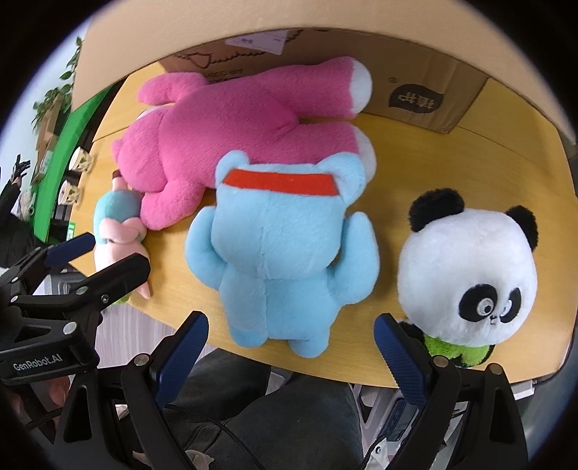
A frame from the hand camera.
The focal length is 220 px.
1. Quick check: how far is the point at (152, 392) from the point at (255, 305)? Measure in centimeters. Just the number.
13.5
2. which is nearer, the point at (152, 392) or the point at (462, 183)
point at (152, 392)
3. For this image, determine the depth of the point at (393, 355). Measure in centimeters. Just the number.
9.2
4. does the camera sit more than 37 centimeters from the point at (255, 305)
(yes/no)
no
